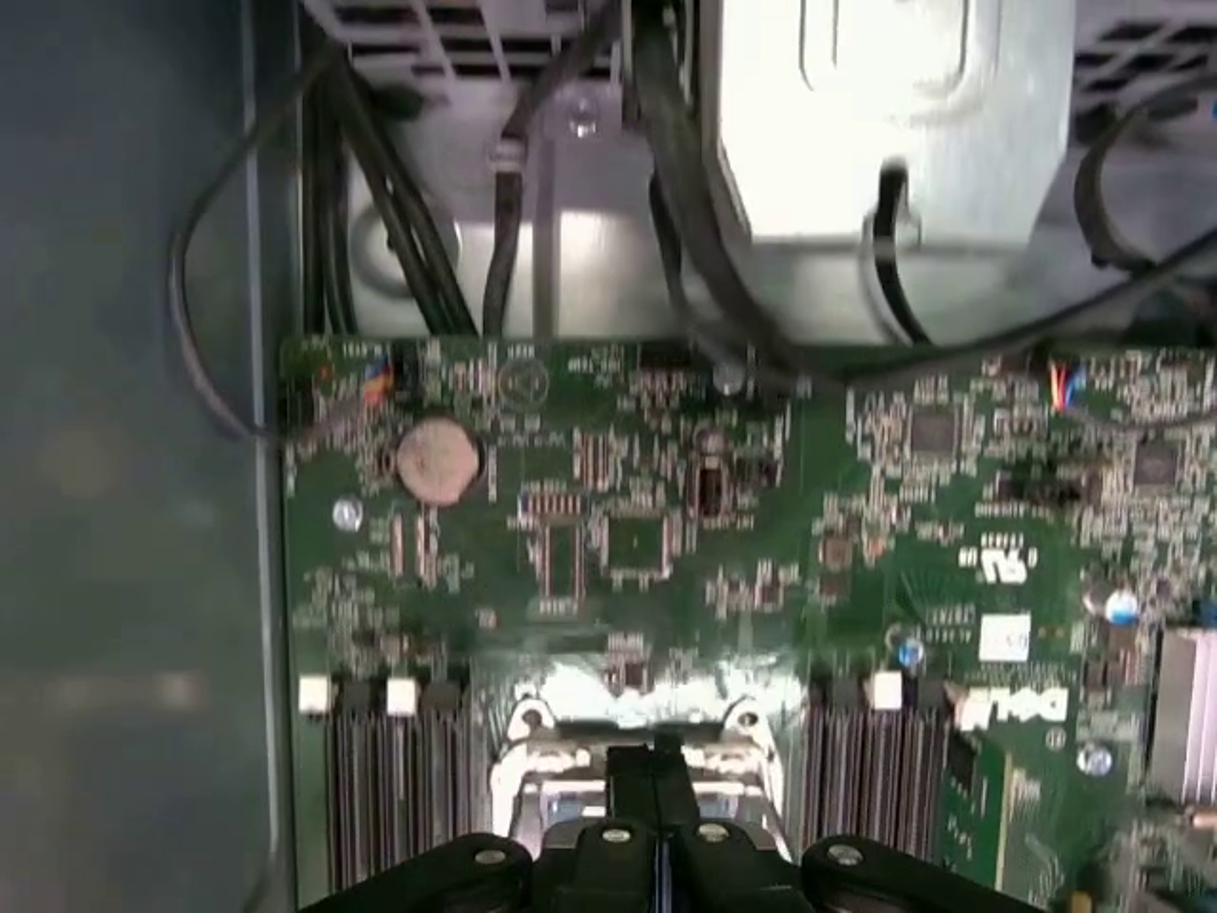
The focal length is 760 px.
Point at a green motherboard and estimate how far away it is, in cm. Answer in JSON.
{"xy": [932, 571], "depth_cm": 19.2}
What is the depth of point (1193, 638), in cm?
18.6
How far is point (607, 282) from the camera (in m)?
0.198
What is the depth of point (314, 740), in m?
0.194
